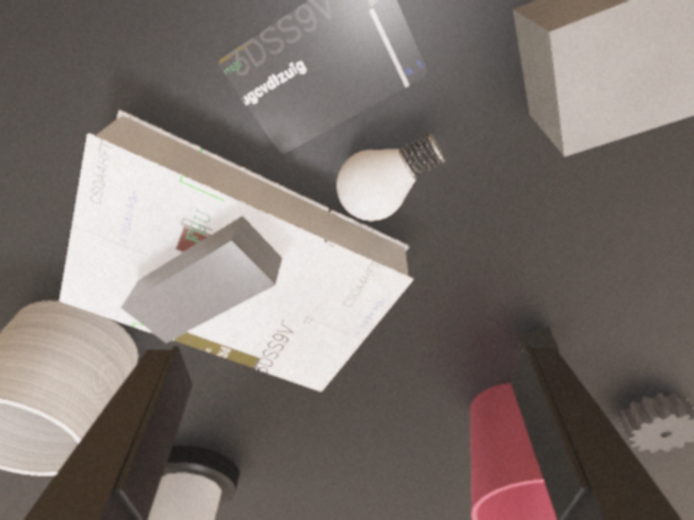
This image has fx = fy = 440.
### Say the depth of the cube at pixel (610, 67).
About 15.9 centimetres

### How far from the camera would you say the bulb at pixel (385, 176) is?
About 21.1 centimetres

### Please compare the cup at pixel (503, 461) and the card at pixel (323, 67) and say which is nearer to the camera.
The card

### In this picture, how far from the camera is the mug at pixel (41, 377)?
About 26.9 centimetres

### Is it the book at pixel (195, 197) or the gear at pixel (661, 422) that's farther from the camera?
The gear

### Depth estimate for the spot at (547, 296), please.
About 29.2 centimetres

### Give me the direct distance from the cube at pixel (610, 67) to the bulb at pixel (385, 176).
About 9.8 centimetres

